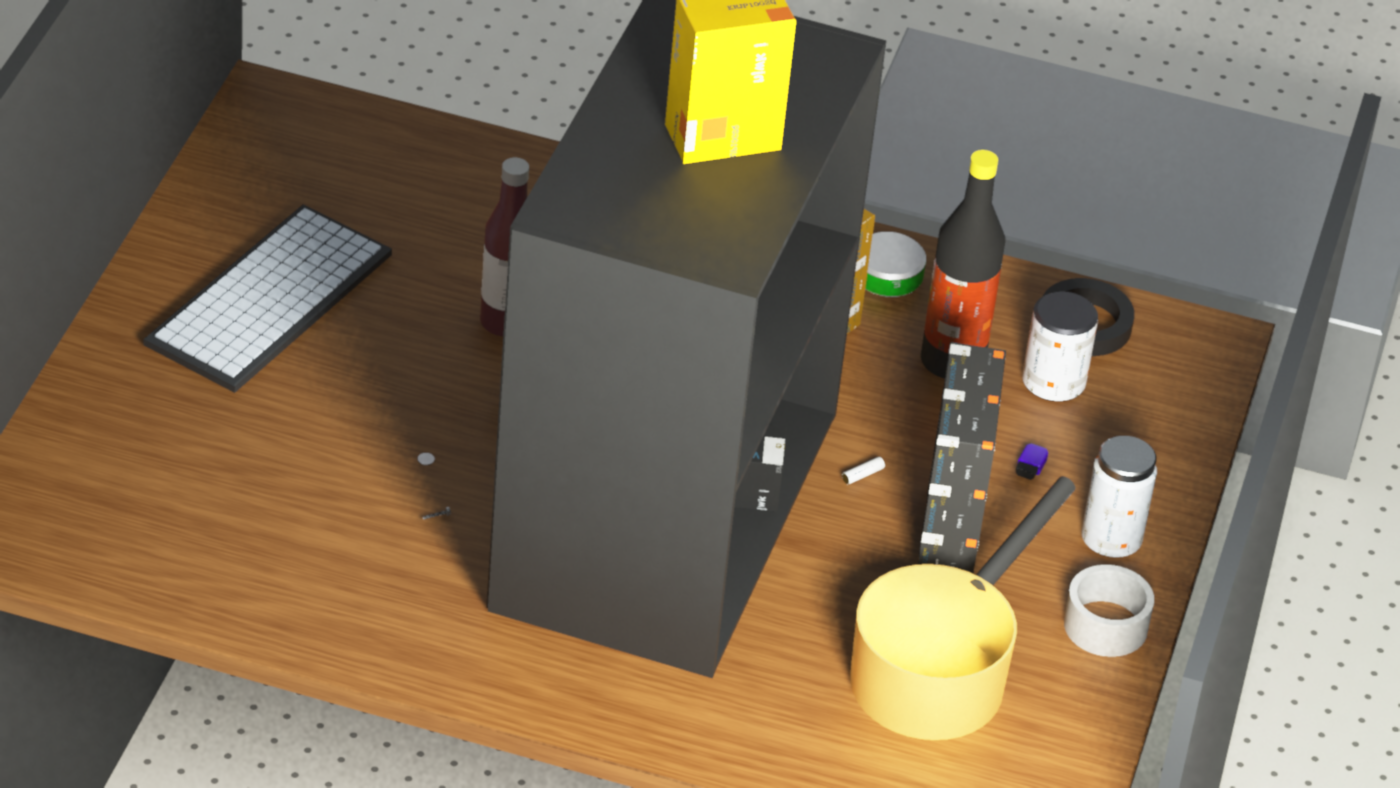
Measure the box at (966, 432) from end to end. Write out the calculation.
Physical size ≈ 24.0 cm
Endpoints: (946, 565), (980, 347)
Apparent size = √((980 - 946)² + (565 - 347)²) = 221 px
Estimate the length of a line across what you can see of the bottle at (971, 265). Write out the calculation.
Physical size ≈ 7.5 cm
Endpoints: (935, 259), (1000, 270)
Apparent size = √((1000 - 935)² + (270 - 259)²) = 66 px
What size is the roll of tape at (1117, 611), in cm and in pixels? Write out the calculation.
Physical size ≈ 9.0 cm
Endpoints: (1067, 602), (1149, 618)
Apparent size = √((1149 - 1067)² + (618 - 602)²) = 84 px
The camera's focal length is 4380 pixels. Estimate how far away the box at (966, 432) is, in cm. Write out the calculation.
Distance = focal length × physical size / apparent size = 4380 × 24.0 / 221 = 475.7 cm
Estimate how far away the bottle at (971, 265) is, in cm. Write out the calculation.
Distance = focal length × physical size / apparent size = 4380 × 7.5 / 66 = 497.7 cm
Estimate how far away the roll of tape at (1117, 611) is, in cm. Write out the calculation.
Distance = focal length × physical size / apparent size = 4380 × 9.0 / 84 = 469.3 cm
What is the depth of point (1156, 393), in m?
5.057
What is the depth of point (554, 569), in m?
4.640
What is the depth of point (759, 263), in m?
4.341
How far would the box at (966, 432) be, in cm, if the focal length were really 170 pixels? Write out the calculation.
Distance = focal length × physical size / apparent size = 170 × 24.0 / 221 = 18.5 cm
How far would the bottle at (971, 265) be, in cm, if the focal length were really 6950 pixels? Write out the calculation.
Distance = focal length × physical size / apparent size = 6950 × 7.5 / 66 = 789.8 cm
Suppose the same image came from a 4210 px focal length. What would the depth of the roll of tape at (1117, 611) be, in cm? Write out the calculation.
Distance = focal length × physical size / apparent size = 4210 × 9.0 / 84 = 451.1 cm
